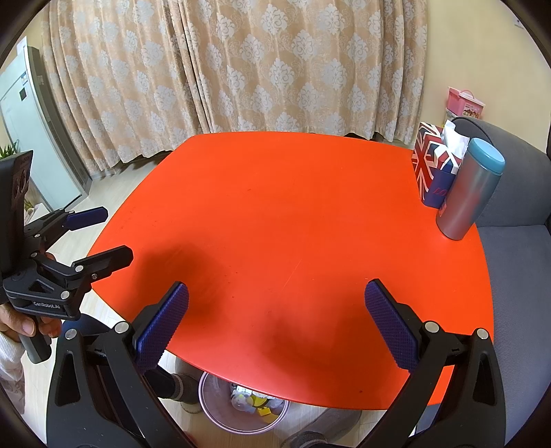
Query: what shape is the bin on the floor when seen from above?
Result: it's round.
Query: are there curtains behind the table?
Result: yes, patterned curtains hang behind it.
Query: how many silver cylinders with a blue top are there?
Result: just one
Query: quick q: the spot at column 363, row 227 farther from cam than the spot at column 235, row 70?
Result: no
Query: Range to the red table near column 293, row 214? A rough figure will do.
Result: 13in
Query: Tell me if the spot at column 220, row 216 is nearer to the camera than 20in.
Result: yes
